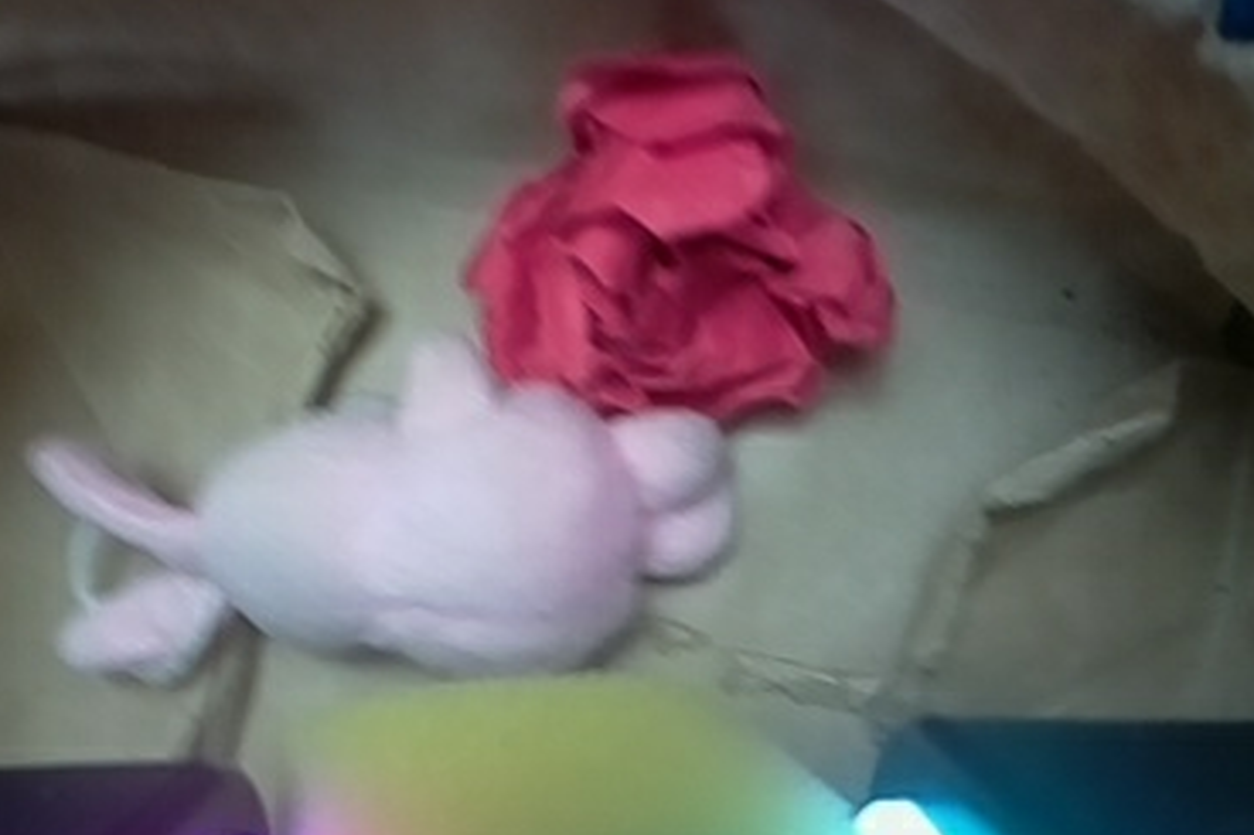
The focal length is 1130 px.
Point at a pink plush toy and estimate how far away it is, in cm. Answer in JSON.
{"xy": [475, 529], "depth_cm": 15.3}
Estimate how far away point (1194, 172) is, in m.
0.12
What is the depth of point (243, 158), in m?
0.20
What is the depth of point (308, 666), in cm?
18.8
